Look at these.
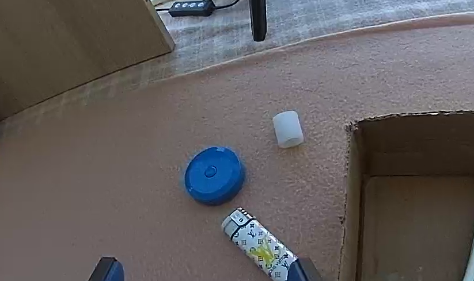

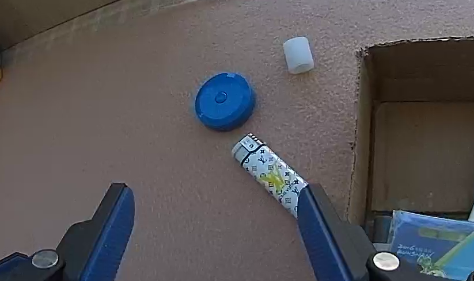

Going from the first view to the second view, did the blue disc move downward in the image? no
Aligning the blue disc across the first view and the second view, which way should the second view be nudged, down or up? down
